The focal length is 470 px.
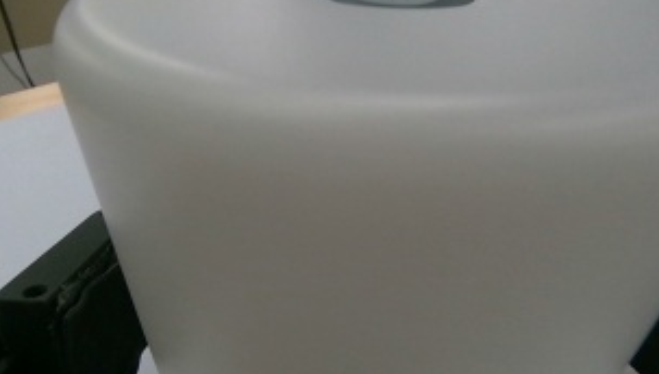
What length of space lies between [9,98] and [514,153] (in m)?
0.451

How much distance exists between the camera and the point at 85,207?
256 millimetres

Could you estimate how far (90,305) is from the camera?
0.234 feet

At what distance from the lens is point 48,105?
1.225 feet

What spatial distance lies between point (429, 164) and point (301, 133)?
1.1cm

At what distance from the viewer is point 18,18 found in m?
1.325

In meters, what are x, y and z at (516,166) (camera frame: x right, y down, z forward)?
(0.016, -0.002, 0.040)

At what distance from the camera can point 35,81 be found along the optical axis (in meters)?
1.439

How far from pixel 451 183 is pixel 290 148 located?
1.4cm

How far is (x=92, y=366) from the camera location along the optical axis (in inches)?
2.87

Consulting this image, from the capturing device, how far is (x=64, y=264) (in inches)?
2.91

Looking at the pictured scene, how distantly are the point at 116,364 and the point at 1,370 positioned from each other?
1.8 cm

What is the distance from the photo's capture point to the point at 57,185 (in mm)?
271

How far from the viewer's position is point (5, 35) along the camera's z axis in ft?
4.361

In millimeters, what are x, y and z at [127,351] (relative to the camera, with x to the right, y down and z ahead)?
(-36, 30, 82)

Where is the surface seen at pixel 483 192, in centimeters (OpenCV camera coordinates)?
(1.3, 0.1, 4.0)
